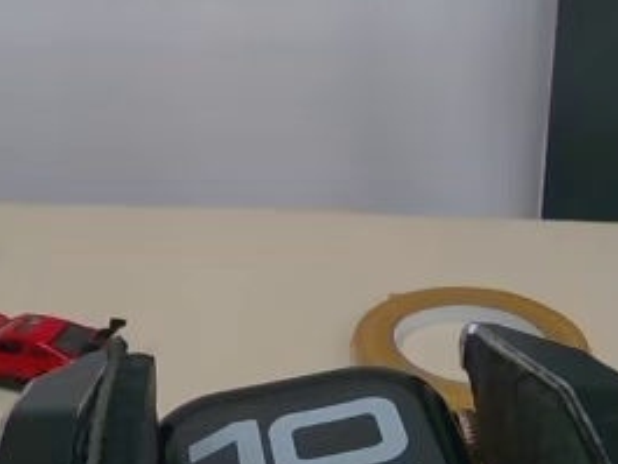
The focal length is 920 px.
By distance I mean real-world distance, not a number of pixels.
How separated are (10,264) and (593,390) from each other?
0.57 meters

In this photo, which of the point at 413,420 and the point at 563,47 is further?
the point at 563,47

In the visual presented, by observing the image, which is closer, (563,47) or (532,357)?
(532,357)

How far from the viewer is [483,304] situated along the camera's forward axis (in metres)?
0.51

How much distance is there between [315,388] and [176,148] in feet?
2.46

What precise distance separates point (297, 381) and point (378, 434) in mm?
13

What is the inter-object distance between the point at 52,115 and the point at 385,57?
12.22 inches

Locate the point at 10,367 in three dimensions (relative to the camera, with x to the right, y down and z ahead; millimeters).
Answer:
(-152, 68, 450)

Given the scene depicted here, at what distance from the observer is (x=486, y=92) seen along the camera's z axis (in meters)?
0.78

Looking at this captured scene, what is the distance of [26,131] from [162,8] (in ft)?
0.59

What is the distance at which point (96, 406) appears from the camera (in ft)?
0.26

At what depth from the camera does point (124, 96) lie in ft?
2.71

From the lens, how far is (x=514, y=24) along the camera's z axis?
758 mm

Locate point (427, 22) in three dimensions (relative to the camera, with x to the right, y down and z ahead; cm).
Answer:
(9.3, -17.0, 76.7)

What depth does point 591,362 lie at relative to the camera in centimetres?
8.5

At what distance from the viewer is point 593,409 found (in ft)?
0.25

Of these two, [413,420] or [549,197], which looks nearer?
[413,420]

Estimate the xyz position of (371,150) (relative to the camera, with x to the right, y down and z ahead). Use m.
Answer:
(0.051, -0.070, 0.810)

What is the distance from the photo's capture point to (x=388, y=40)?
2.548ft

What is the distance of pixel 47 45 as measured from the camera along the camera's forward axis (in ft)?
2.69

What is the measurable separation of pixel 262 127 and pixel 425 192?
0.15m
